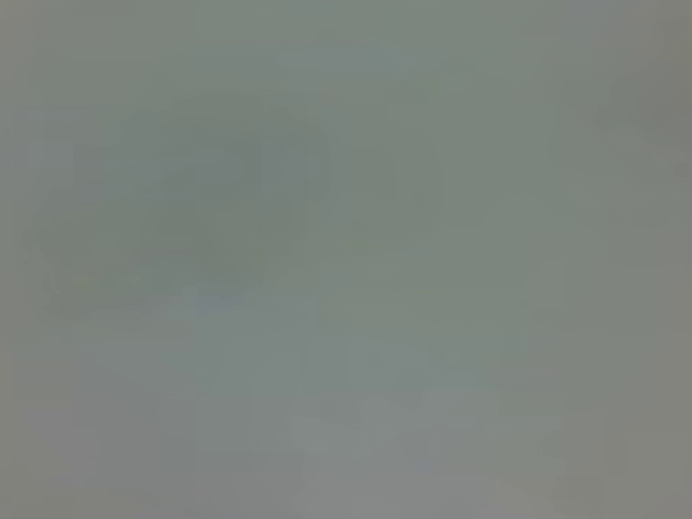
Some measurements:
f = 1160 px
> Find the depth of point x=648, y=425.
about 39.7 cm
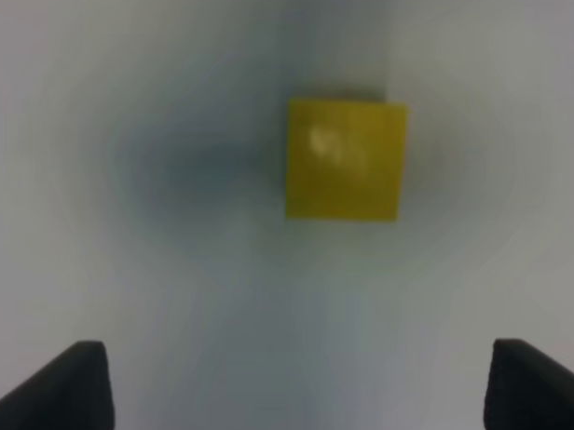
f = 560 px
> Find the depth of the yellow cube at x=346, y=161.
about 19.6 cm
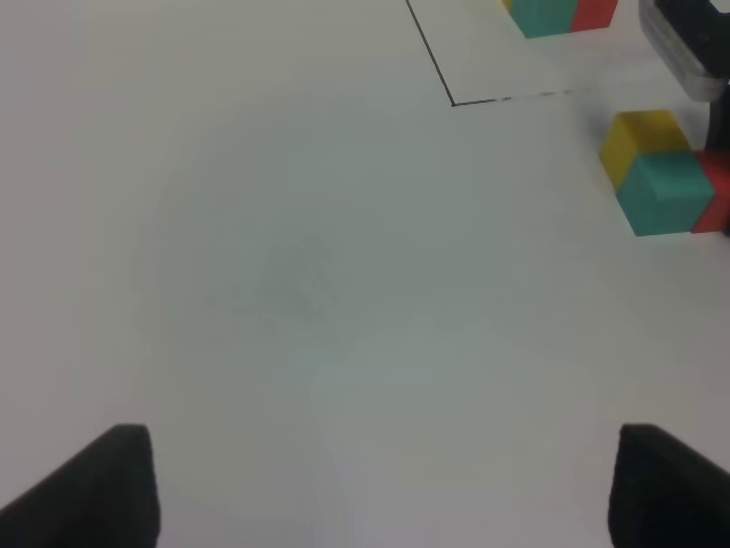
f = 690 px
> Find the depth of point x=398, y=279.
about 44.0 cm
